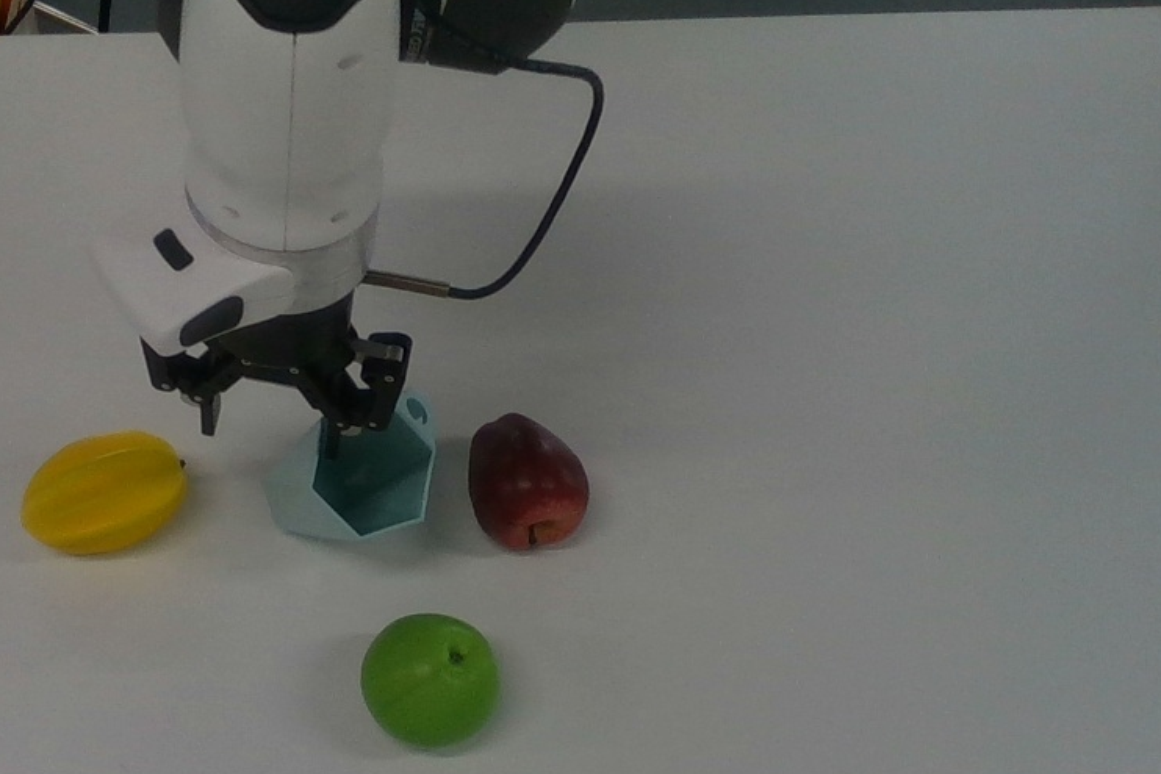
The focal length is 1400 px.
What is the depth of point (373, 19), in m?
0.512
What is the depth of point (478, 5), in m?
0.590
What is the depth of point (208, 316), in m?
0.612
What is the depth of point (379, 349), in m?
0.732
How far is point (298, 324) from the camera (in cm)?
66.2
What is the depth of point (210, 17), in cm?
50.9
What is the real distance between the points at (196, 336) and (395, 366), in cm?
13.8
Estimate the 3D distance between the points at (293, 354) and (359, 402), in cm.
9.6
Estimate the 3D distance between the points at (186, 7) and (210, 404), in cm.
29.1
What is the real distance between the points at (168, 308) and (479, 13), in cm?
18.3
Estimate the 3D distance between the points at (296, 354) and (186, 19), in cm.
19.4
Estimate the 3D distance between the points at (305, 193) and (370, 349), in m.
0.167
